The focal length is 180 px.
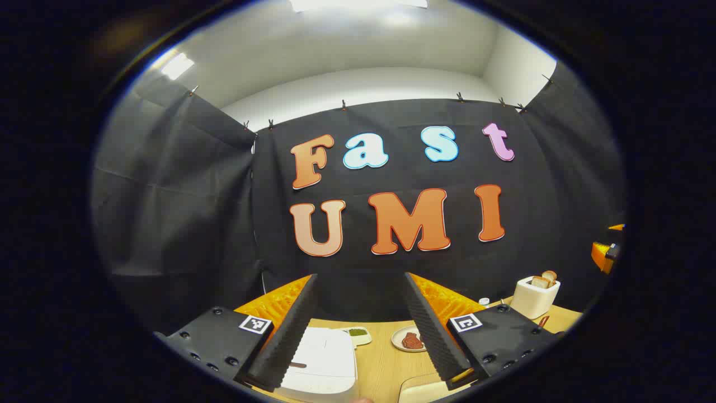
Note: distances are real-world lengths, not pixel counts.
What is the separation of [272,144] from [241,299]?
3.744 ft

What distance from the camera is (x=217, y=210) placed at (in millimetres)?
737

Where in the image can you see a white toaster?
[535,296]

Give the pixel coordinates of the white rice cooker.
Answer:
[324, 358]

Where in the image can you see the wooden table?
[386,361]

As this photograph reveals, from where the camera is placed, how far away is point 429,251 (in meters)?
0.716

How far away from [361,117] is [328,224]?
711 mm

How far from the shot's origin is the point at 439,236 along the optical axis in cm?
71.8

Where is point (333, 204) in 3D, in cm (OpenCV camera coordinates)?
(-12.1, -0.7, 88.3)

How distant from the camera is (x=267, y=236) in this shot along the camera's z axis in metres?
0.998

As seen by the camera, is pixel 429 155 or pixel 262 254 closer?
pixel 429 155

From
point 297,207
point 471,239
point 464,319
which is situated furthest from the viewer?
point 297,207

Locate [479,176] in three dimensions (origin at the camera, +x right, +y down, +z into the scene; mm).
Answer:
(622, -169, 752)

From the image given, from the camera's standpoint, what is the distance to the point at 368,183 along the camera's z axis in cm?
84.6

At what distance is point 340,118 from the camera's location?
976 millimetres

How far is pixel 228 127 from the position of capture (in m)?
0.832

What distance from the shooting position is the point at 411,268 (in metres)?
0.715

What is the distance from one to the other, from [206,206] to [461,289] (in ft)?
4.309

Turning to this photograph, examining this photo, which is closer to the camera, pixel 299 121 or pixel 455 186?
pixel 455 186

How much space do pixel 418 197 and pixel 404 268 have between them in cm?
36.4
